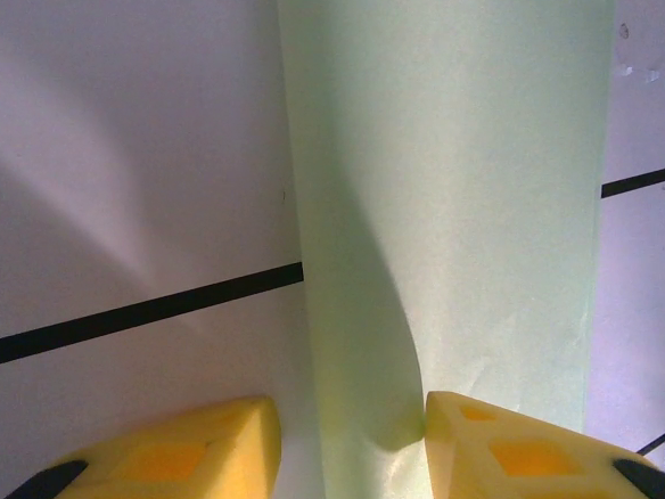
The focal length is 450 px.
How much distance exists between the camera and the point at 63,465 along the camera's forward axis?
0.064m

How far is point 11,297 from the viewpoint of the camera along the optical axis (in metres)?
0.069

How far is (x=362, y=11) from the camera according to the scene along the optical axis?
83 millimetres

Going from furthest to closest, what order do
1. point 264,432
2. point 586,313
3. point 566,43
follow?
point 586,313 → point 566,43 → point 264,432

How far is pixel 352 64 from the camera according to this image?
0.084 m

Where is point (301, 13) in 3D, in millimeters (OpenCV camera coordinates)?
(-6, -42, 79)

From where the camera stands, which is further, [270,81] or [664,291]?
[664,291]

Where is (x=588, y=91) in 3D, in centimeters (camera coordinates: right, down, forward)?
(6.6, -4.1, 11.4)

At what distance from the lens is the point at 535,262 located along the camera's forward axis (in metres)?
0.117

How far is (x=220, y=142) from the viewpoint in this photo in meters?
0.078

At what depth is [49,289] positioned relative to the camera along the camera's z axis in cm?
7.1

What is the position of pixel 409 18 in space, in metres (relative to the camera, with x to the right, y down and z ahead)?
(0.015, -0.045, 0.088)

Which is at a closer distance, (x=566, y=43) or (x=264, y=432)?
(x=264, y=432)

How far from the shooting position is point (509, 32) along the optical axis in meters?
0.099

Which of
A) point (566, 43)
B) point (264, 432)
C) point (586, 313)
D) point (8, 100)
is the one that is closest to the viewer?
point (8, 100)

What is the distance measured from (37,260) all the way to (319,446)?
66mm

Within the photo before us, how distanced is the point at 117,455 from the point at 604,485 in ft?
0.224

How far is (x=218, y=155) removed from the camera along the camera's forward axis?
0.255ft

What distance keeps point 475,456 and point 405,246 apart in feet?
0.147

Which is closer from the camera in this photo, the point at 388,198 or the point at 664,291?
the point at 388,198

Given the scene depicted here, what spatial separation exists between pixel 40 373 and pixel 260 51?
0.064m

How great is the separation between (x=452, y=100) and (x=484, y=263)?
0.039 metres

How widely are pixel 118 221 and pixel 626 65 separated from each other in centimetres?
13.0
